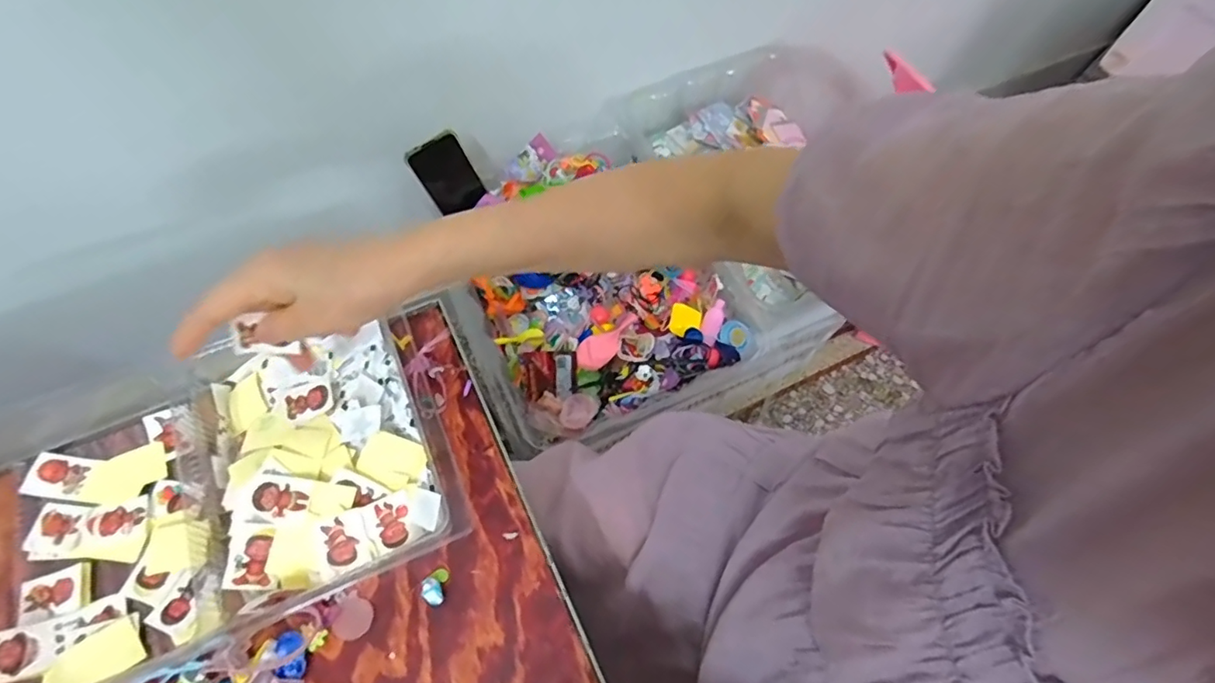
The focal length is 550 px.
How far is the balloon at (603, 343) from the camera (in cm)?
71.4
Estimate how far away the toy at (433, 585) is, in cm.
38.4
